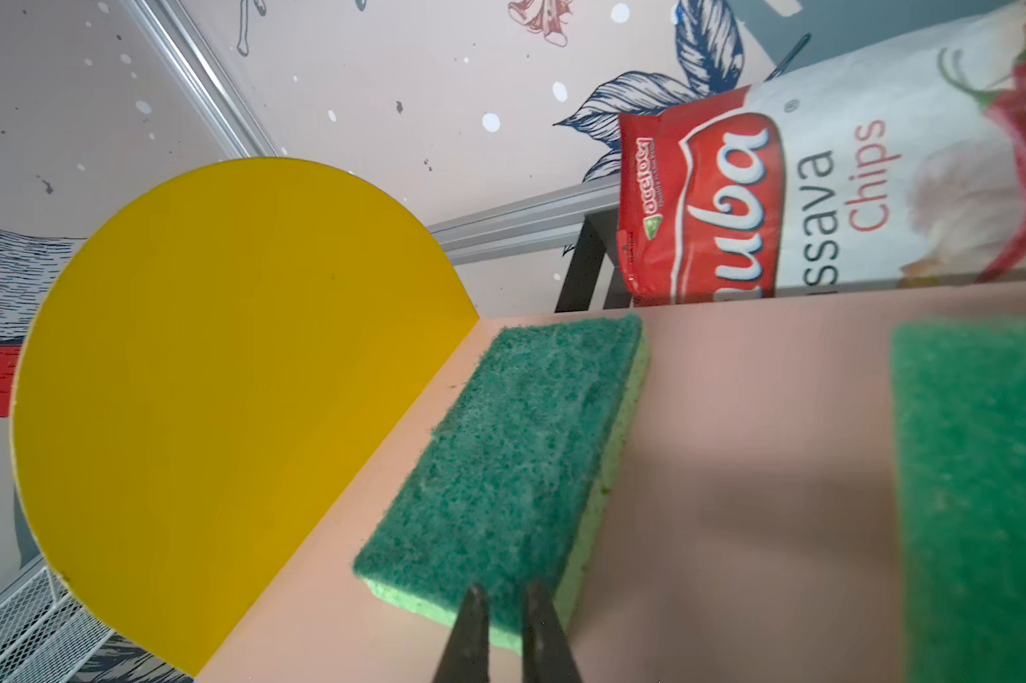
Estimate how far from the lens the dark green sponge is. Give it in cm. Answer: approx. 14.1 centimeters
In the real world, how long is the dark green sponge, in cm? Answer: approx. 11.3 centimeters
